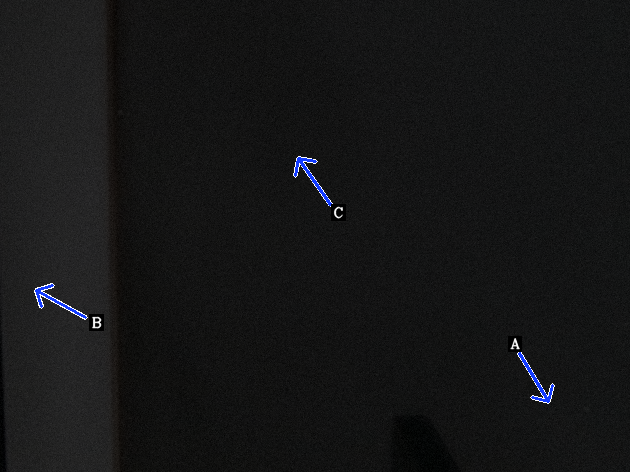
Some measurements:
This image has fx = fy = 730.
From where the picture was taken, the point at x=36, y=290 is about 23 centimeters away.
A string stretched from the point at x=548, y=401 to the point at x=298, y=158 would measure 12 centimeters.
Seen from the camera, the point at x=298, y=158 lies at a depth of 27 centimeters.
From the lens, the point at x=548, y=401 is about 27 centimeters away.
